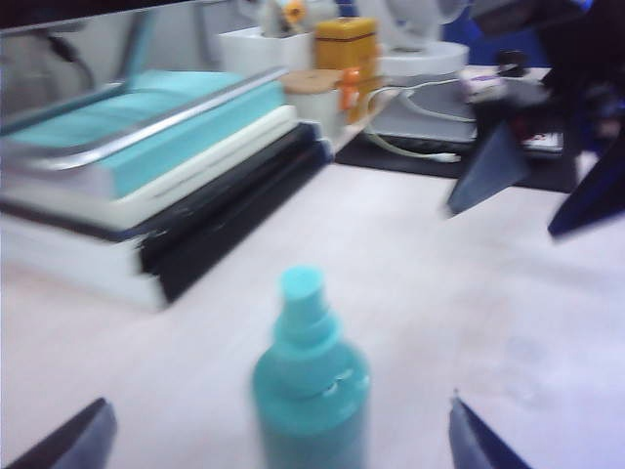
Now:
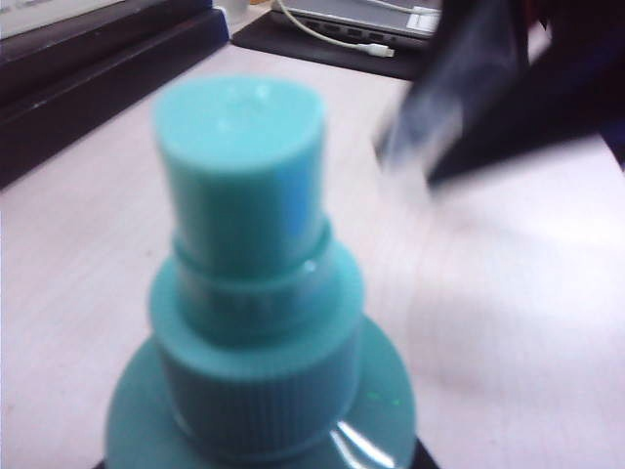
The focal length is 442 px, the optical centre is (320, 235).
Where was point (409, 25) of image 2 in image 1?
[473, 135]
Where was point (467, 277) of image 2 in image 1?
[498, 334]
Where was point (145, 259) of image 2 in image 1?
hidden
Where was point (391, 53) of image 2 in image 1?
[458, 158]
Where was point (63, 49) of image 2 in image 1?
[232, 189]
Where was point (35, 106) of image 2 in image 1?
[216, 229]
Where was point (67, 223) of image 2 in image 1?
[239, 298]
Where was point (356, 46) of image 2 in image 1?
[428, 156]
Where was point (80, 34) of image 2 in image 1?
[241, 178]
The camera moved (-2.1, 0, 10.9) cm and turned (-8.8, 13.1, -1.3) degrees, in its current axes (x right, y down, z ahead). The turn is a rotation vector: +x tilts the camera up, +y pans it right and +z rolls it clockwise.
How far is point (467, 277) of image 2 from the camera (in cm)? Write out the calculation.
In image 1: (498, 334)
Lens distortion: small
Without the rotation = (498, 334) rotated by (8.8, -13.1, 1.3) degrees = (385, 263)
Shift in x = 385 - 467 = -82 px
Pixels from centre = 385 - 320 = 65 px
Depth = (focal length * move right - pixels from centre * move ahead) / shift = (442 * (-2.1) - 65 * 10.9) / (-82) = (-928.2 - 708.5) / (-82) = -1636.7 / (-82) = 20.0 cm
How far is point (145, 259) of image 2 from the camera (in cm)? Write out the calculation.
In image 1: hidden, so can't triangulate
Depth ≈ 18.7 cm
